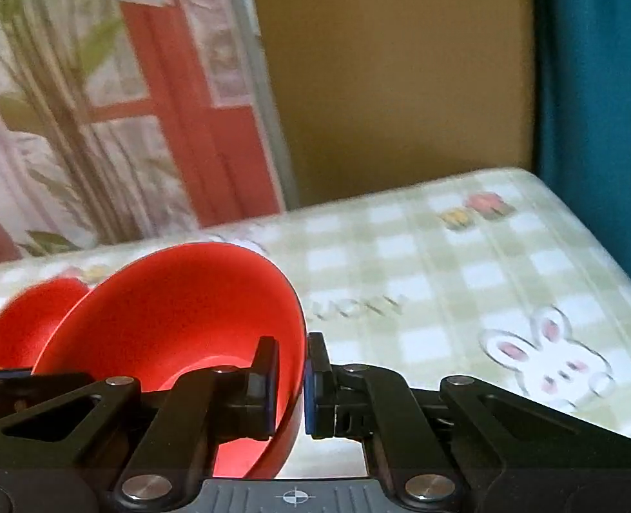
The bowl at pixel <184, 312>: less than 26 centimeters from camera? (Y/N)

Y

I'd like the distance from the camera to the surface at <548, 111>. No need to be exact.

48 centimeters

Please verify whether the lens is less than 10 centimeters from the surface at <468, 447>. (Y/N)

Y

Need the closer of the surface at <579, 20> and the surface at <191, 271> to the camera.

the surface at <191, 271>

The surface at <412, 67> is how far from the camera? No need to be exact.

47 centimeters

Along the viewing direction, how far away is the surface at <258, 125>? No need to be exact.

50 centimeters

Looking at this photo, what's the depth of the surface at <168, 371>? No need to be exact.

18 centimeters

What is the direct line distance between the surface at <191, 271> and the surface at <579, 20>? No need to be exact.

42 centimeters

